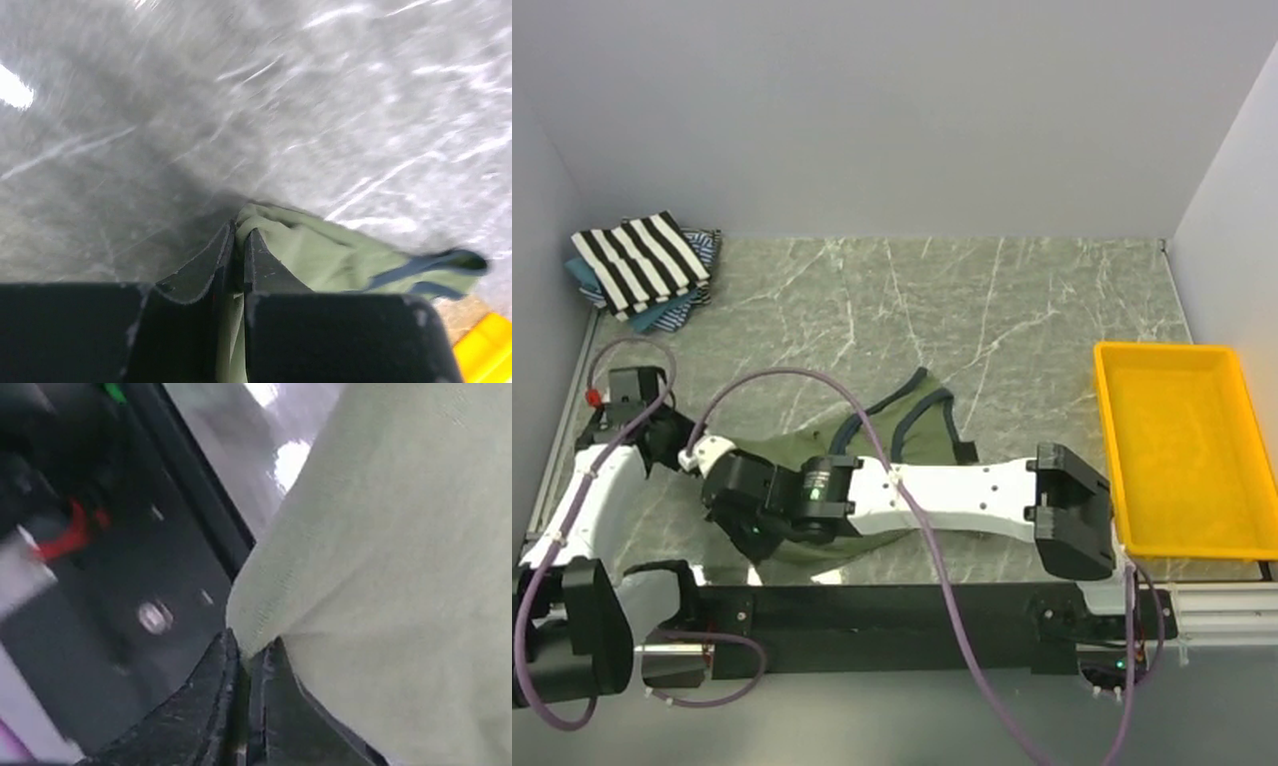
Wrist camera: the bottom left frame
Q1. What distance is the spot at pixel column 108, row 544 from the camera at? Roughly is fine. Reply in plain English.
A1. It's 276 millimetres away.

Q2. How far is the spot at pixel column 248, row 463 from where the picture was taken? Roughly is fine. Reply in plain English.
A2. Depth: 262 millimetres.

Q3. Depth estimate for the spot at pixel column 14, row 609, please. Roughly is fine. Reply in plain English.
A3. Around 299 millimetres.

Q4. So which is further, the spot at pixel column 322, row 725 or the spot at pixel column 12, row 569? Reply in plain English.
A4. Probably the spot at pixel column 12, row 569.

